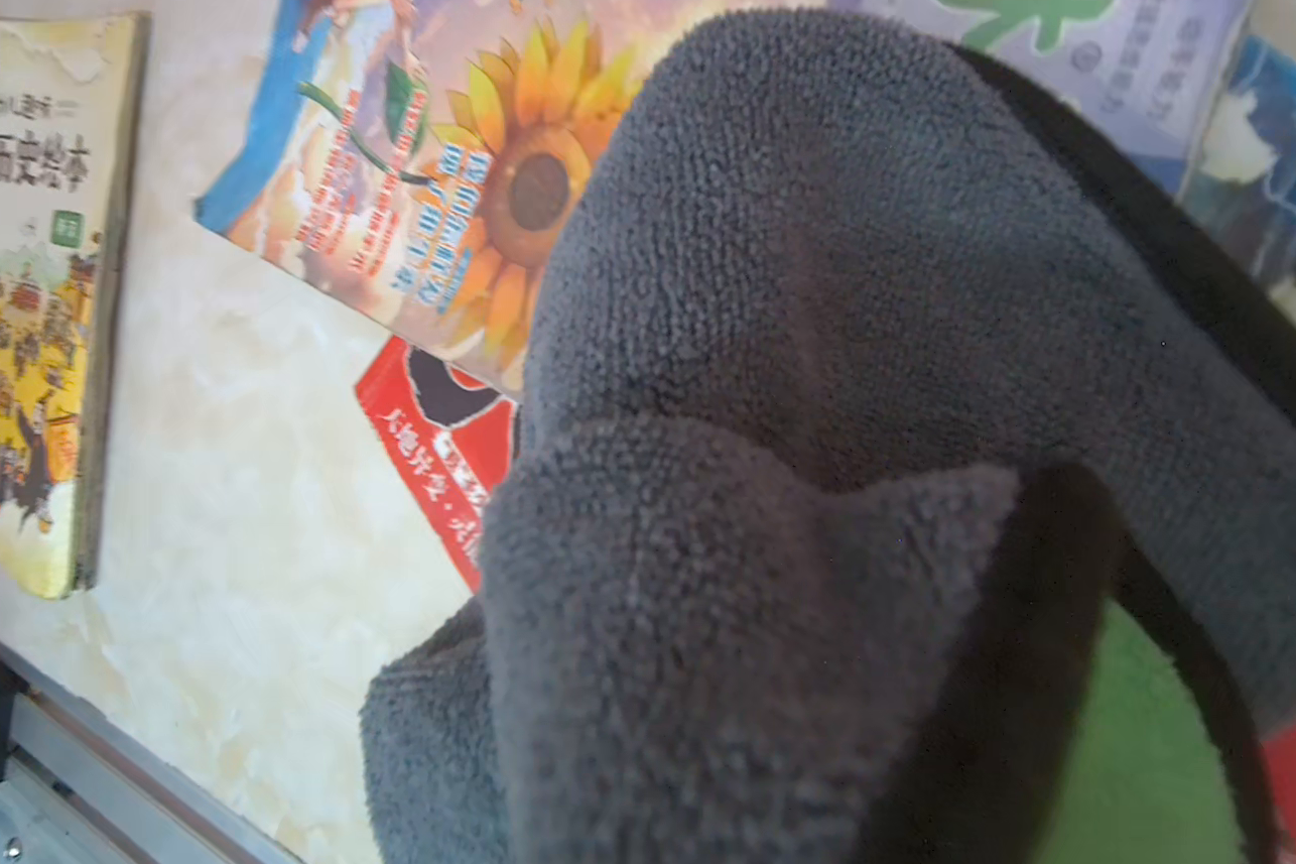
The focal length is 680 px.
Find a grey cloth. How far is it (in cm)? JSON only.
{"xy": [911, 279], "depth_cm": 10.1}
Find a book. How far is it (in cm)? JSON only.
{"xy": [11, 98], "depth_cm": 32.1}
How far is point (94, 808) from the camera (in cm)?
29.6
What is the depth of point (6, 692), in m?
0.321
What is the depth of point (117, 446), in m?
0.289
